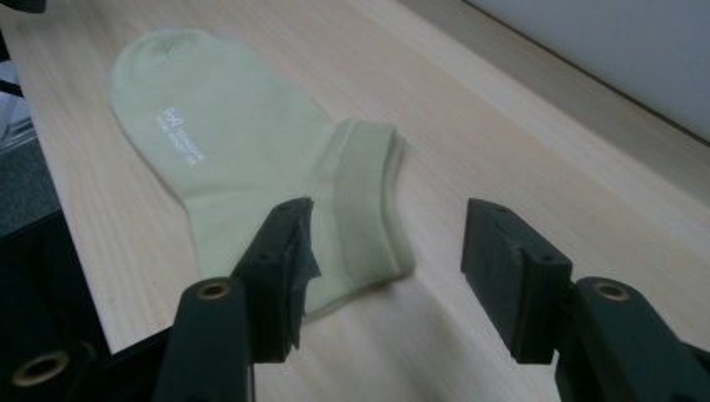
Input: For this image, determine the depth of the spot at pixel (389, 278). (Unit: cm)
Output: About 13.7cm from the camera.
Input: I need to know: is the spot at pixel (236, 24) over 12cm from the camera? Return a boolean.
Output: True
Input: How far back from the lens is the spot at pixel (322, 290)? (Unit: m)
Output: I'd estimate 0.136m.
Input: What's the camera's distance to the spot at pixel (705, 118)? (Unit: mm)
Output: 152mm, roughly.
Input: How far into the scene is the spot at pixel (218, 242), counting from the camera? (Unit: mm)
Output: Around 148mm.
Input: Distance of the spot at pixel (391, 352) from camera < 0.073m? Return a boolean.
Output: False
